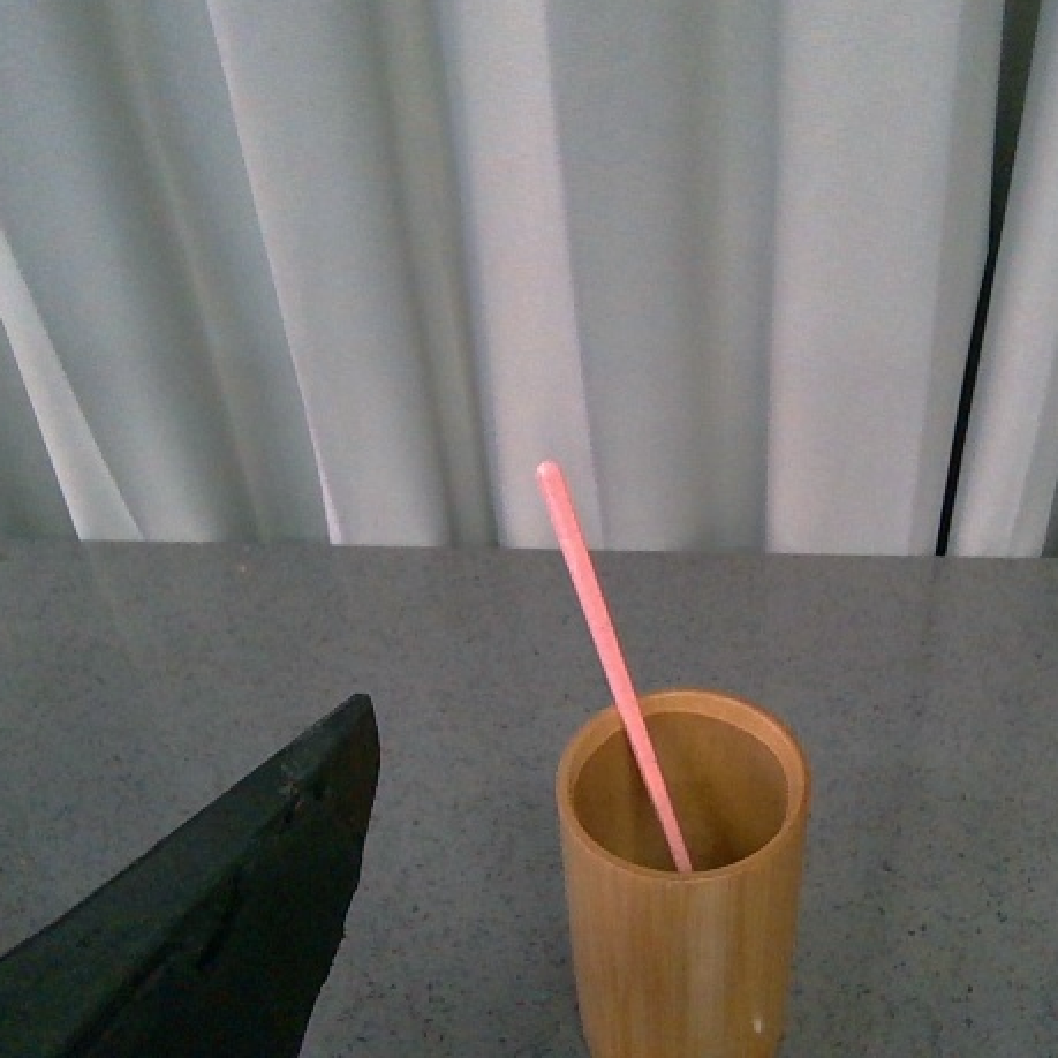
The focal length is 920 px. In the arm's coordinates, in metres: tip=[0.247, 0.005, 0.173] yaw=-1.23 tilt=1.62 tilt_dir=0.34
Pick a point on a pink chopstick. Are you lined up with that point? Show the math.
Pink chopstick: at (554, 482)
Spot straight below the gripper: below the picture
Gap right in the picture ≈ -0.046 m
Gap up in the picture ≈ 0.193 m
Picture right, in the arm's axes = (cos(yaw), sin(yaw)) = (cos(-1.23), sin(-1.23)) = (0.334, -0.942)
Picture up, in the arm's axes = (-sin(yaw), cos(yaw)) = (0.942, 0.334)
Move = gap right · picture right + gap up · picture up = -0.046 · (0.334, -0.942) + 0.193 · (0.942, 0.334) = (0.166, 0.108) m
Target = tip + move = (0.247, 0.005) + (0.166, 0.108) = (0.413, 0.113) m
Distance to move = √(0.166² + 0.108²) = 0.198 m
Lined up (within 0.02 m)? 0.198 ≥ 0.02, so no
